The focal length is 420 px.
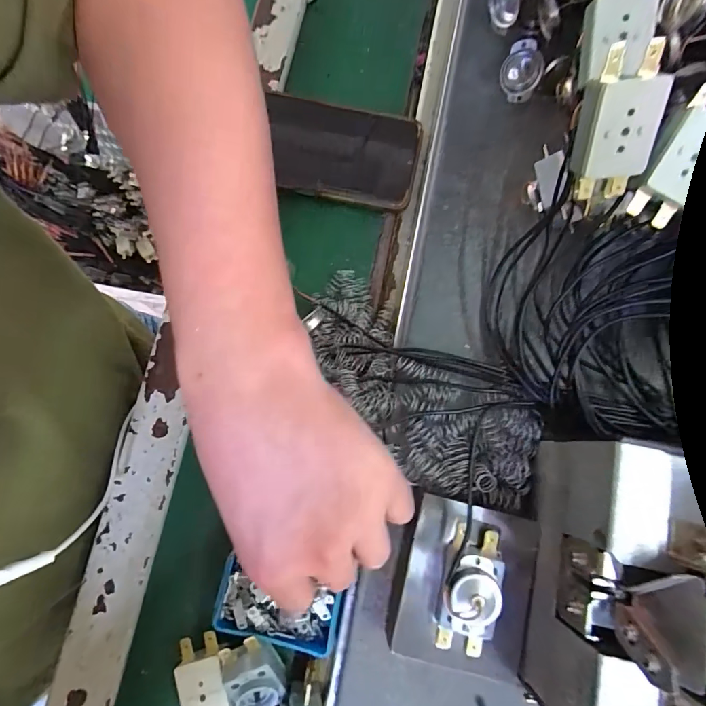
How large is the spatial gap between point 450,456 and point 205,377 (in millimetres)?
150

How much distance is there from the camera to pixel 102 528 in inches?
10.67

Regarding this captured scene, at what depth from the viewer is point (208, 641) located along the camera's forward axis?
249 mm

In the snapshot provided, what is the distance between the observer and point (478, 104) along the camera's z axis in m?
0.308

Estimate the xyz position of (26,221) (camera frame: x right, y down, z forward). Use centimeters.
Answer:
(-18.7, -7.5, 24.0)

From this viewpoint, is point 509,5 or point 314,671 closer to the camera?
point 314,671

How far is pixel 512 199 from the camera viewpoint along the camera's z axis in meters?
0.294

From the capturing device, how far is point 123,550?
10.55 inches

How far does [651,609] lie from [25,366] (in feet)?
1.096

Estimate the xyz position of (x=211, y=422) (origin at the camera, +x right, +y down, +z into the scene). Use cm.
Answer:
(-5.5, 2.7, 16.4)

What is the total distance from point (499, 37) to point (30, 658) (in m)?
0.538

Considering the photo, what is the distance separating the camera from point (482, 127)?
0.305 meters

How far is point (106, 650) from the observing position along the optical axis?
258 mm

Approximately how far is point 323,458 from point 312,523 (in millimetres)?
27

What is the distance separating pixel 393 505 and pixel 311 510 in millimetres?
45

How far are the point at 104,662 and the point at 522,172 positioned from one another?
0.421 metres

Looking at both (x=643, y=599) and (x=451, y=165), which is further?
(x=451, y=165)

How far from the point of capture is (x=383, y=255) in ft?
1.044

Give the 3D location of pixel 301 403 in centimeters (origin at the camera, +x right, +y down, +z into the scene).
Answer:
(-2.1, 2.1, 17.4)

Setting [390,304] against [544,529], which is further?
[390,304]

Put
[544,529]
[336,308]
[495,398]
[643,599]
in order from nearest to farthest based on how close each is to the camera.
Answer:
[643,599] < [544,529] < [495,398] < [336,308]

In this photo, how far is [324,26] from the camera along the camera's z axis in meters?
0.359

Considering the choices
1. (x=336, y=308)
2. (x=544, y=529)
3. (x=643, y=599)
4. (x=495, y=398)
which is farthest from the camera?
(x=336, y=308)
